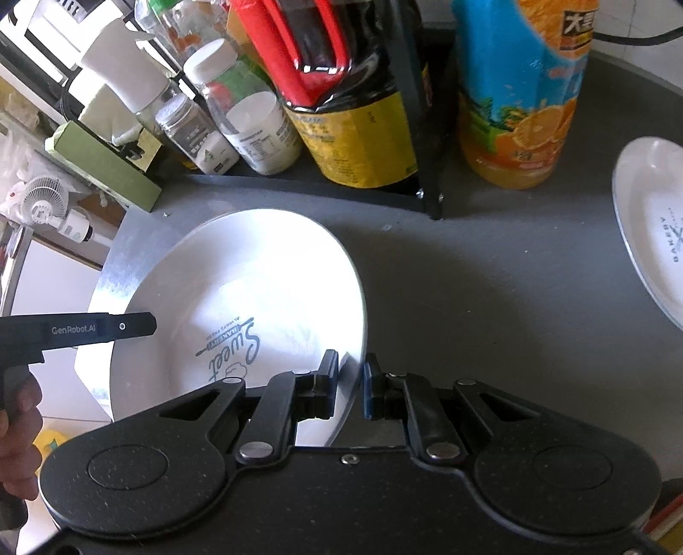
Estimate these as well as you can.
How much distance separates the camera from the spot at pixel [148, 341] in centimetres? 19.5
please estimate depth for the spot at pixel [278, 118]
(in centimetres) 23.7
How much is the distance from the spot at pixel [307, 80] to the spot at pixel [391, 140] in centimetres? 6.3
Which of the spot at pixel [559, 247] and the spot at pixel [307, 80] is at the greater distance from the camera? spot at pixel [559, 247]
The spot at pixel [391, 140] — depth in centimetres? 18.1
For the log: distance between the spot at pixel [223, 336] and the spot at pixel [224, 48] in centimetres? 20.4
The spot at pixel [223, 336]: less than 10 centimeters from camera? no
